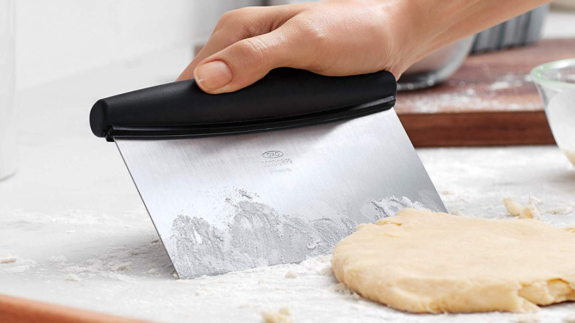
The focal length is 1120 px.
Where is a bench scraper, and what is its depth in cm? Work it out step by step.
Position in the image: (265, 165)
Opposite edges: (126, 165), (420, 162)
Apparent size = √((420 − 126)² + (165 − 162)²) = 294 px
True size ≈ 14.2 cm
Depth = focal length × true size ÷ apparent size = 1120 × 14.2 ÷ 294 = 54.1 cm
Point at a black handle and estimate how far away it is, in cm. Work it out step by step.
Position in the image: (241, 105)
Opposite edges: (89, 118), (393, 89)
Apparent size = √((393 − 89)² + (118 − 89)²) = 305 px
True size ≈ 15.0 cm
Depth = focal length × true size ÷ apparent size = 1120 × 15.0 ÷ 305 = 55.1 cm
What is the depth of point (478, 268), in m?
0.48
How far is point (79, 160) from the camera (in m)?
0.72
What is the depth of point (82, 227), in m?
0.59
